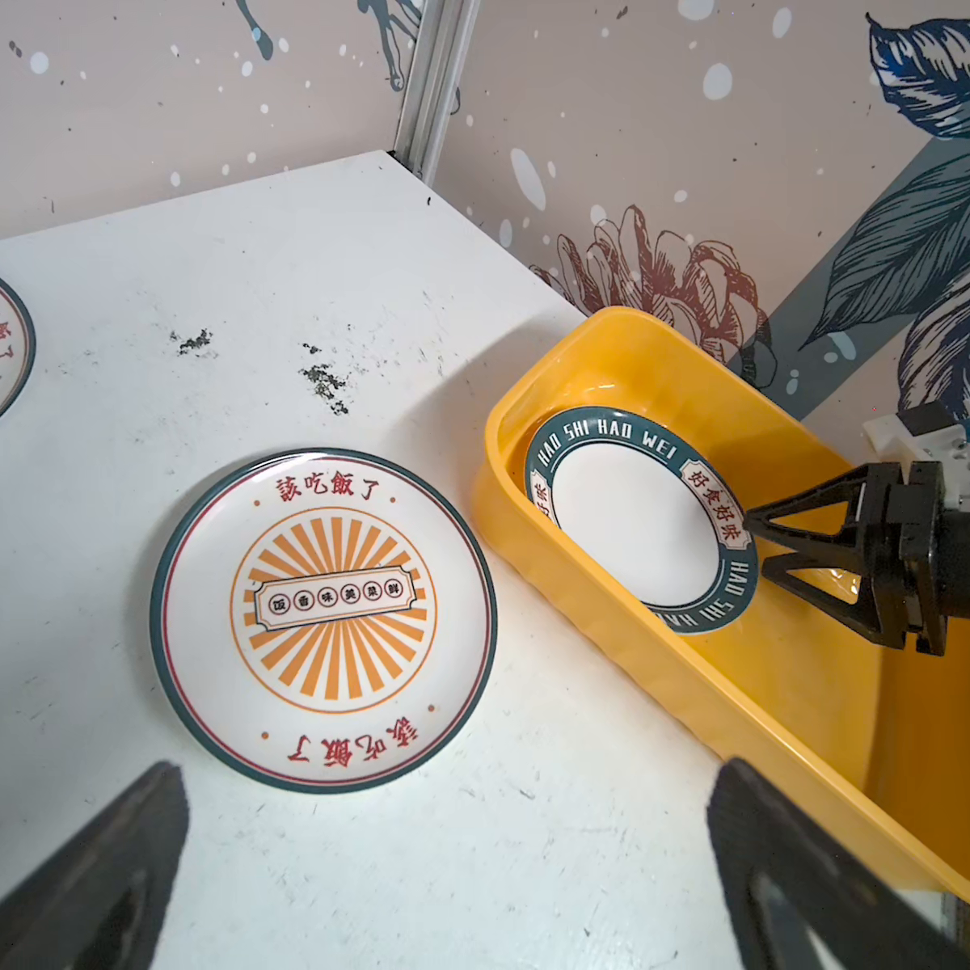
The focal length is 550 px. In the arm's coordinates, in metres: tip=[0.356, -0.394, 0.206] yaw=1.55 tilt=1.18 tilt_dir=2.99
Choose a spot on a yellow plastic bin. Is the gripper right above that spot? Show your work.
Yellow plastic bin: pixel (894, 739)
Spot straight below the gripper: (312, 891)
Error right in the image ≈ 0.369 m
Error up in the image ≈ 0.080 m
Image right, in the arm's axes = (cos(yaw), sin(yaw)) = (cos(1.55), sin(1.55)) = (0.021, 1.000)
Image up, in the arm's axes = (-sin(yaw), cos(yaw)) = (-1.000, 0.021)
Move = error right × image right + error up × image up = 0.369 × (0.021, 1.000) + 0.080 × (-1.000, 0.021) = (-0.072, 0.371) m
Goal = tip + move = (0.356, -0.394) + (-0.072, 0.371) = (0.284, -0.023) m
Length of the move = √((-0.072)² + 0.371²) = 0.378 m
Lined up (within 0.02 m)? 0.378 ≥ 0.02, so no
